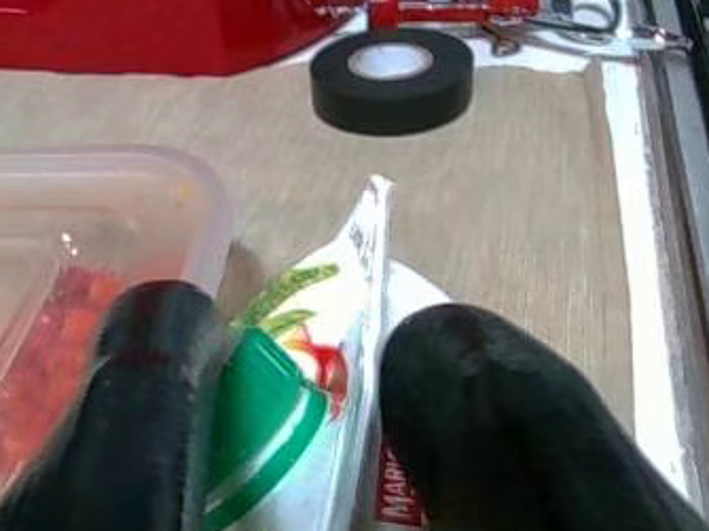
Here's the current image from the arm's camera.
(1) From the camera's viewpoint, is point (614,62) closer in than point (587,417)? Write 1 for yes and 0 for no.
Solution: 0
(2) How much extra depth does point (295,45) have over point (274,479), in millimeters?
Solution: 335mm
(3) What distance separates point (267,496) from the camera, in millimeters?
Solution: 91mm
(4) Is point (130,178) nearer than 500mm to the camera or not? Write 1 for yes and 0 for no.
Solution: 1
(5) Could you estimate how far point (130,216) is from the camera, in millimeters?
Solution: 248mm
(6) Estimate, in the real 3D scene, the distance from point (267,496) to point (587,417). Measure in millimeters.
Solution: 35mm
